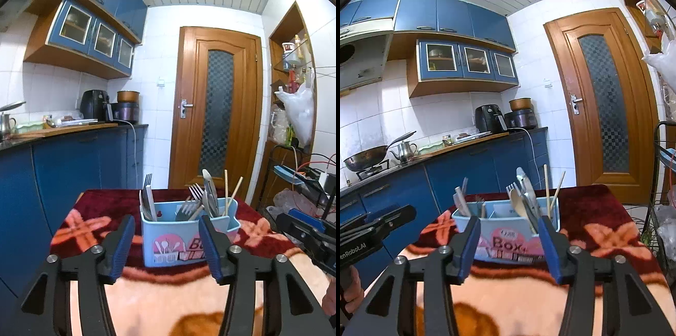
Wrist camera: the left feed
> Is the counter at (42, 160) at a shallower depth than the white handle at (149, 199)? Yes or no?
no
> Is the spot at pixel (290, 175) at a shallower depth than the spot at pixel (100, 97)? Yes or no?
yes
> Is the light blue utensil box at (171, 240) at a shallower depth than the spot at pixel (277, 183)? Yes or no?
yes
> Is the spot at pixel (275, 217) at a shallower depth than the spot at pixel (229, 58)? Yes or no?
yes
> Is the wooden door at (212, 113) at a shallower depth than the spot at pixel (283, 171)? Yes or no?
no
> Is the camera more than 80 centimetres away from the spot at pixel (72, 115)? Yes or no?
yes
> Can you measure the white handle at (149, 199) to the light blue utensil box at (171, 240), in cm?
8
